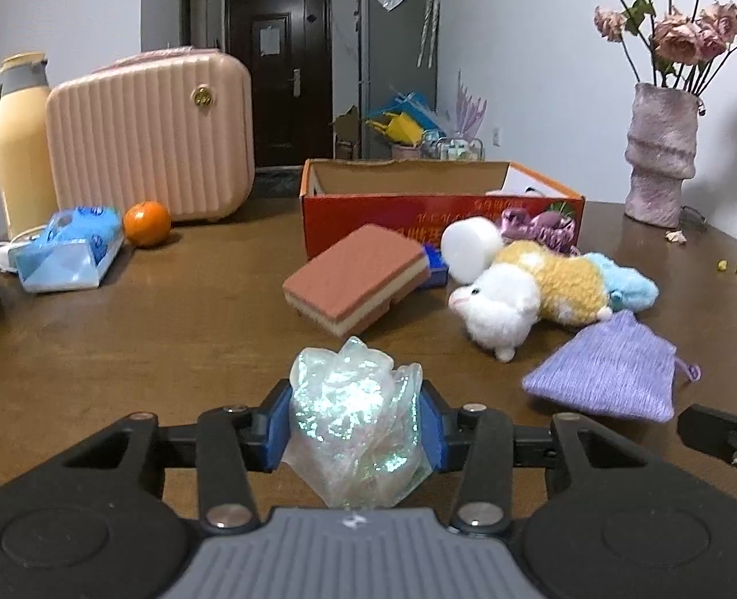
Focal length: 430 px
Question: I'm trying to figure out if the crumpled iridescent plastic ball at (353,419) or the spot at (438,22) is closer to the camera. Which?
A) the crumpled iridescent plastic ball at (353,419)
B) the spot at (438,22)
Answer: A)

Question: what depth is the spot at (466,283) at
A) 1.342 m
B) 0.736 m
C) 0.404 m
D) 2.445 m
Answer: C)

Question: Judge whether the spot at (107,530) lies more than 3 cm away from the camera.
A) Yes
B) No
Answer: A)

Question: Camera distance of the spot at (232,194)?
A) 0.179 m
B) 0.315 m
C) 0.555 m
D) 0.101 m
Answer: C)

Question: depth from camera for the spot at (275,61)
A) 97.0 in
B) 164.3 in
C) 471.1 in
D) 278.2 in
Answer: B)

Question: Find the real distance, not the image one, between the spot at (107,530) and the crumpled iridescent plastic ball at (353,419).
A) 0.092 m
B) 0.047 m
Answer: A)

